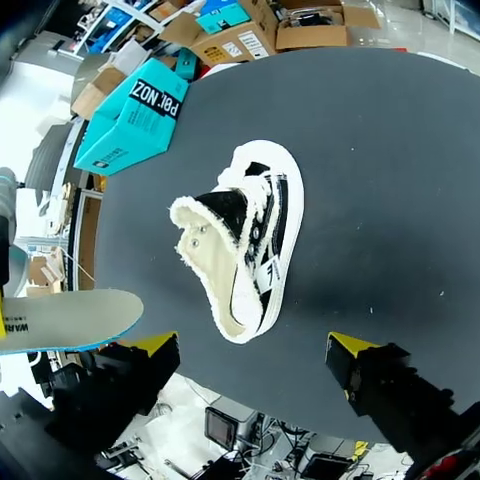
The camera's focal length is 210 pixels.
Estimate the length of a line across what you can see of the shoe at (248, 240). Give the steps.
True size ≈ 14.7 cm
Opposite edges: (193, 270), (302, 213)
Size in the image = √((302 − 193)² + (270 − 213)²) = 123 px
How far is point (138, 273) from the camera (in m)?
0.43
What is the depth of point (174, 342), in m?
0.10
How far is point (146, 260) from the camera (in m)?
0.41
